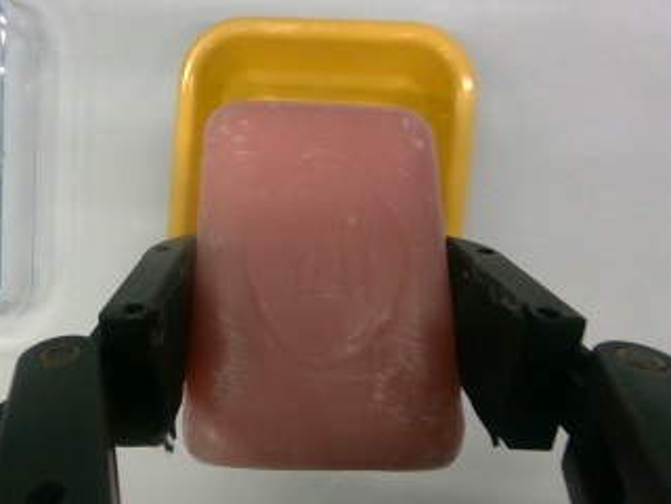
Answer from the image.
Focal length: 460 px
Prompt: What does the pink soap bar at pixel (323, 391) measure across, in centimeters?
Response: Just about 4.7 cm.

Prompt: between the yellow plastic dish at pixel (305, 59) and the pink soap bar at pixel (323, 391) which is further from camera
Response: The more distant is the yellow plastic dish.

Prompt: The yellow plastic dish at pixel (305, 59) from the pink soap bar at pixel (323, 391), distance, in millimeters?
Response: They're about 114 mm apart.

